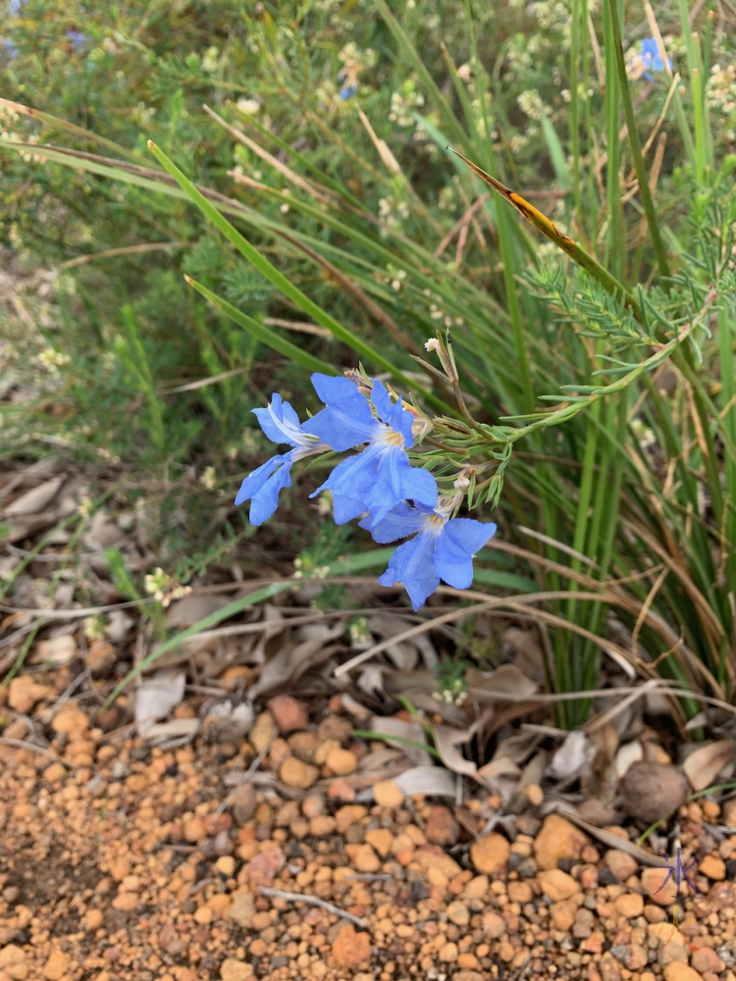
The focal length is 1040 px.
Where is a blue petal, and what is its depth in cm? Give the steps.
Location: (414, 568)
Opposite edges: (411, 604), (419, 534)
Span in the image = sqrt((419 - 411)^2 + (604 - 534)^2) = 70 px
Real span: about 2.2 cm
Distance = focal length * real span / span in the image = 1040 * 2.2 / 70 = 32.7 cm
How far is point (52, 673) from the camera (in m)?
0.616
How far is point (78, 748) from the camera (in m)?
0.563
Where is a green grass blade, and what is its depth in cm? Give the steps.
Location: (276, 272)
Opposite edges: (148, 144), (413, 387)
Span in the image = sqrt((413 - 148)^2 + (387 - 144)^2) = 360 px
Real span: about 13.6 cm
Distance = focal length * real span / span in the image = 1040 * 13.6 / 360 = 39.3 cm
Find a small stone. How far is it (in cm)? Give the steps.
Location: (653, 790)
Opposite edges: (622, 796), (688, 784)
Span in the image = sqrt((688 - 622)^2 + (796 - 784)^2) = 67 px
Real span: about 3.0 cm
Distance = focal length * real span / span in the image = 1040 * 3.0 / 67 = 46.6 cm
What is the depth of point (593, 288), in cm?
36.3
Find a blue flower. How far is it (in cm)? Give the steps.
Location: (379, 454)
Opposite edges: (334, 378), (393, 505)
Span in the image = sqrt((393 - 334)^2 + (505 - 378)^2) = 140 px
Real span: about 4.0 cm
Distance = focal length * real span / span in the image = 1040 * 4.0 / 140 = 29.7 cm
